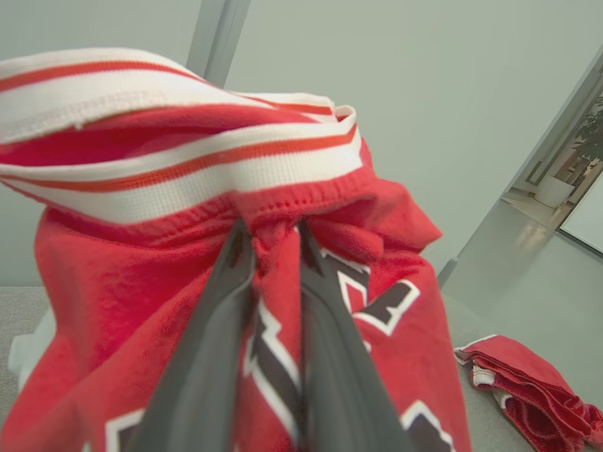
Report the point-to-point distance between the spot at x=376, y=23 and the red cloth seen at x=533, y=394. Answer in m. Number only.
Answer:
0.617
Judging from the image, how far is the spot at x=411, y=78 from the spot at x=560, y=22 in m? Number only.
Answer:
0.457
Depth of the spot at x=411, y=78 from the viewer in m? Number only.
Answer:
0.743
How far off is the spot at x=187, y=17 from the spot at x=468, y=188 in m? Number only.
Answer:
0.911
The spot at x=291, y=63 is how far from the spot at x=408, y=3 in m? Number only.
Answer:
0.258
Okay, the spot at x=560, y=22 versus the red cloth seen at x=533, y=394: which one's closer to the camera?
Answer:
red cloth seen at x=533, y=394
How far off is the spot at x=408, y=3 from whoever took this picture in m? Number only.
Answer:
0.645
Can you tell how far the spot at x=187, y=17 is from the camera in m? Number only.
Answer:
0.476
